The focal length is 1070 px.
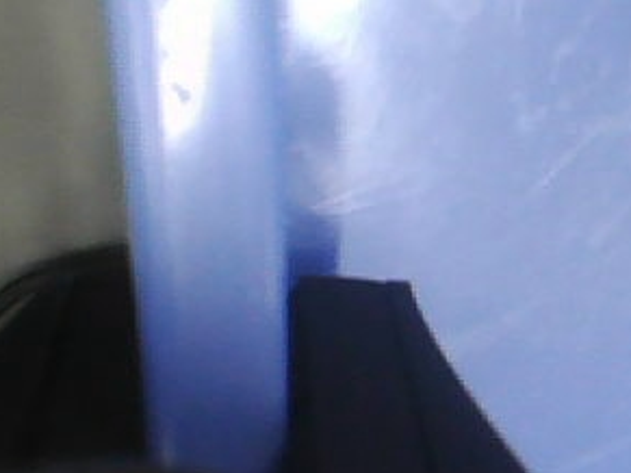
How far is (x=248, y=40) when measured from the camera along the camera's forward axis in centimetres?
9.0

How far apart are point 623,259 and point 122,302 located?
89 mm

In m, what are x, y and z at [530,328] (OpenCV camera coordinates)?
(0.032, 0.013, 0.166)

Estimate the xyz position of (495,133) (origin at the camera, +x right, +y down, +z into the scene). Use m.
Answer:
(0.024, -0.014, 0.148)

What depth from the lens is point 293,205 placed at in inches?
5.71

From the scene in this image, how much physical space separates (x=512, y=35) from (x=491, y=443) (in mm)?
71

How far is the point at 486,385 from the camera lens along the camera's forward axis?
0.170 metres

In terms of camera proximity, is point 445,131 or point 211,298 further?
point 445,131

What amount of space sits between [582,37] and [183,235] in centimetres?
7.5

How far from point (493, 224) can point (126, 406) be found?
3.07 inches

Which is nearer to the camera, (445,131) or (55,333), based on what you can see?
(55,333)

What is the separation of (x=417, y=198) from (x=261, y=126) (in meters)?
0.058

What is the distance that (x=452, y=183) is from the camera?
15.0cm

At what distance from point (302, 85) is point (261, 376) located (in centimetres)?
5.1

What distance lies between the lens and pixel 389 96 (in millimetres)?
142

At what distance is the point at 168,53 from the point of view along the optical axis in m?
0.089

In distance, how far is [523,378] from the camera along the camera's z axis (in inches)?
6.72

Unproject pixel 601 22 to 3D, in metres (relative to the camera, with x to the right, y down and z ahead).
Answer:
(0.038, -0.029, 0.147)

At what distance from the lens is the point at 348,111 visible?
0.462ft

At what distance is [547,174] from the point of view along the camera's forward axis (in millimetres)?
153

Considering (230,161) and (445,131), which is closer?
(230,161)
